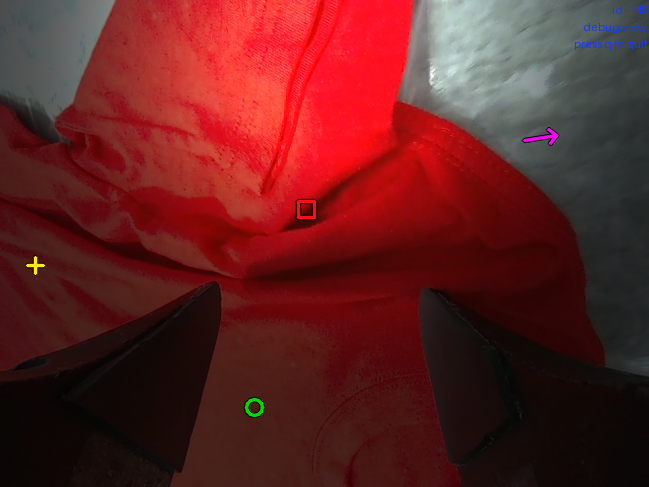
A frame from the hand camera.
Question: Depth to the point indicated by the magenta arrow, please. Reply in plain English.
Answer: In camera coordinates, the point indicated by the magenta arrow has a depth of 0.110 metres.

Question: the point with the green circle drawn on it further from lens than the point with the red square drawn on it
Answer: yes

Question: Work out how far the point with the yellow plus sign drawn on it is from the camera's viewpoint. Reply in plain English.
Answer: From the lens, the point with the yellow plus sign drawn on it is about 0.253 metres away.

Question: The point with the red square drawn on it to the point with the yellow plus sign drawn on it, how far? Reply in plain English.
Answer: The distance of the point with the red square drawn on it from the point with the yellow plus sign drawn on it is about 0.214 metres.

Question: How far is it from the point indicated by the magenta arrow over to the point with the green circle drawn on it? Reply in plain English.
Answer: A string stretched from the point indicated by the magenta arrow to the point with the green circle drawn on it would measure 0.198 metres.

